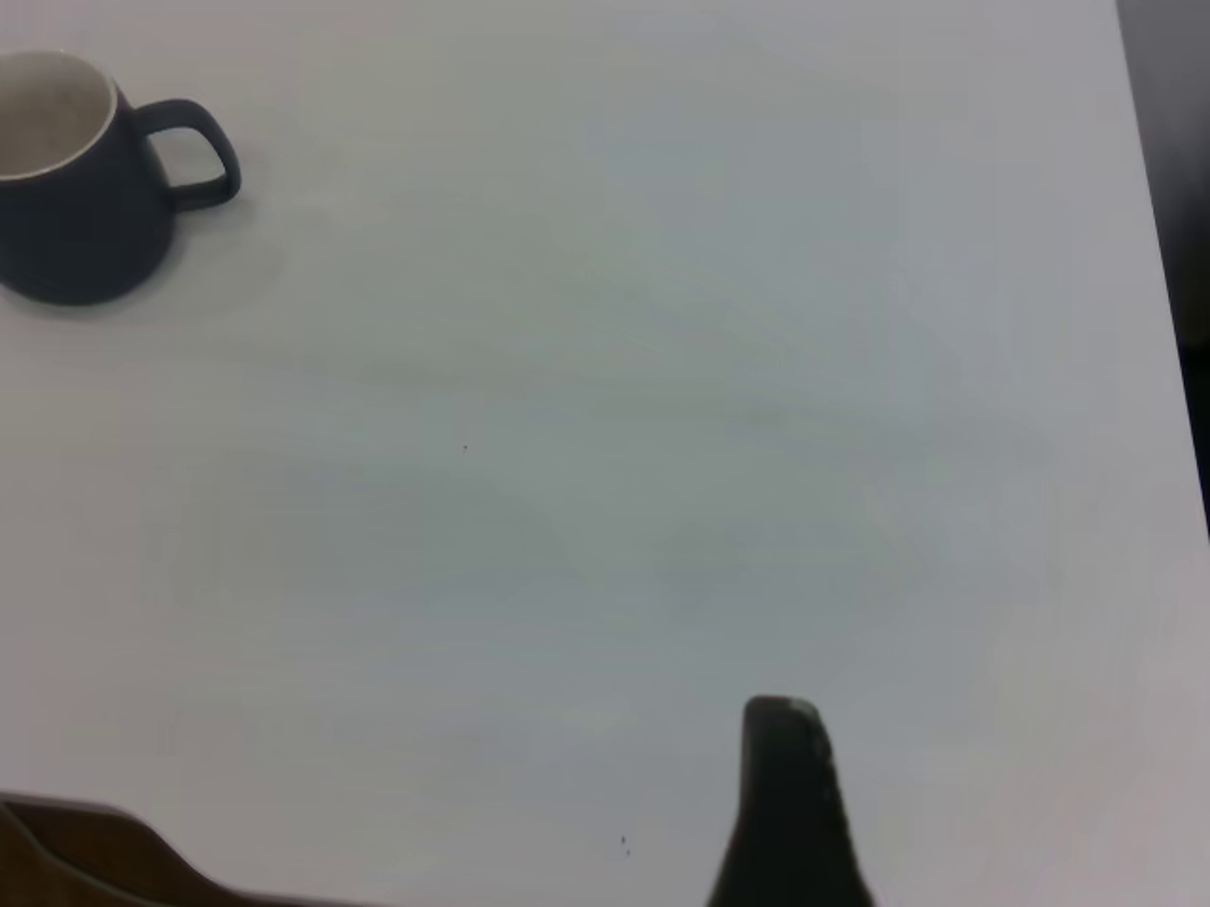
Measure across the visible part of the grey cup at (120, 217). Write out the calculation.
Physical size ≈ 9.8 cm
Opposite edges: (120, 89), (120, 295)
Size in the image = 295 − 89 = 206 px
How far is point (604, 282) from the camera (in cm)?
57.4
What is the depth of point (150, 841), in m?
0.44
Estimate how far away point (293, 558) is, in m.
0.50
